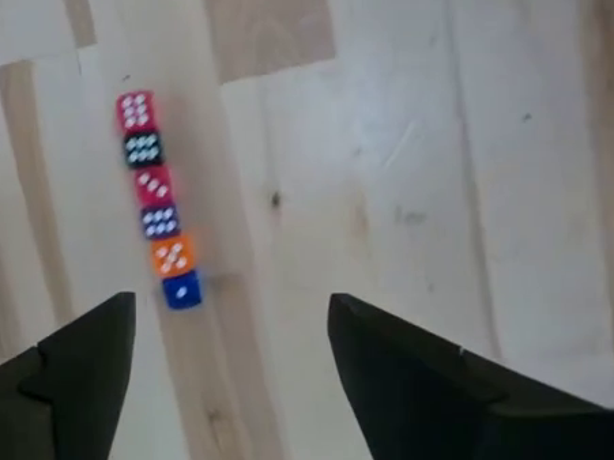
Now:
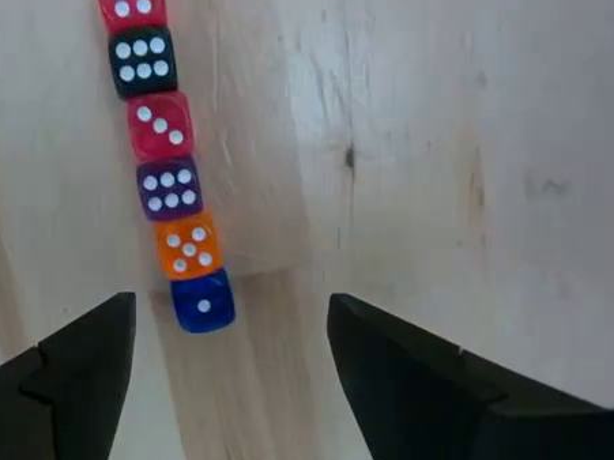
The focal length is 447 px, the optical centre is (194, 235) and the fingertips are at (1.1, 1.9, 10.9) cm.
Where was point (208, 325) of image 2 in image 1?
[185, 304]
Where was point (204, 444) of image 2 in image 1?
[187, 389]
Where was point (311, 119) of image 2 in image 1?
[249, 176]
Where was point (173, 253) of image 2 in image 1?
[162, 260]
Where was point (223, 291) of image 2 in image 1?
[194, 283]
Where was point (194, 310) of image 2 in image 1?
[176, 295]
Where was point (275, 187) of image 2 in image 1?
[229, 218]
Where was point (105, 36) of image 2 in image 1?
[122, 132]
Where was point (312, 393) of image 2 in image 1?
[260, 355]
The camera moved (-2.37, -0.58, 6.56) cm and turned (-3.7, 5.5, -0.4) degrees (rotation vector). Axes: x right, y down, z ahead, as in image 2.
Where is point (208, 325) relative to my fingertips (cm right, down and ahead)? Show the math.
Same point in image 1: (185, 304)
Lens distortion: small
Corrected for the turn = (185, 304) rotated by (3.7, -5.5, 0.4) degrees = (142, 275)
Shift in x = 142 - 208 = -66 px
Pixels from centre = 142 - 194 = -52 px
Depth = (focal length · move right - pixels from centre · move ahead) / shift = (447 · (-2.37) - (-52) · 6.56) / (-66) = (-1059.39 - (-341.12)) / (-66) = -718.27 / (-66) = 10.9 cm
Right of the camera = (x - centre x) · depth / focal length = (208 - 194) · 10.9 / 447 = 0.3 cm
Down from the camera = (y - centre y) · depth / focal length = (325 - 235) · 10.9 / 447 = 2.2 cm
From the fingertips = (right, down, depth) - fingertips = (0.3, 2.2, 10.9) - (1.1, 1.9, 10.9) = (-0.8, 0.3, 0.0) cm
Between the fingers? yes
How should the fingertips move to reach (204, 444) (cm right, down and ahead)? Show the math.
Same point in image 1: (187, 389)
Lens distortion: small
Corrected for the turn = (187, 389) rotated by (3.7, -5.5, 0.4) degrees = (143, 358)
Shift in y = 358 - 444 = -86 px
Pixels from centre = 358 - 235 = 123 px
Depth = (focal length · move down - pixels from centre · move ahead) / shift = (447 · (-0.58) - 123 · 6.56) / (-86) = (-259.26 - 806.88) / (-86) = -1066.14 / (-86) = 12.4 cm
Right of the camera = (x - centre x) · depth / focal length = (204 - 194) · 12.4 / 447 = 0.3 cm
Down from the camera = (y - centre y) · depth / focal length = (444 - 235) · 12.4 / 447 = 5.8 cm
From the fingertips = (right, down, depth) - fingertips = (0.3, 5.8, 12.4) - (1.1, 1.9, 10.9) = (-0.8, 3.9, 1.5) cm
Between the fingers? no
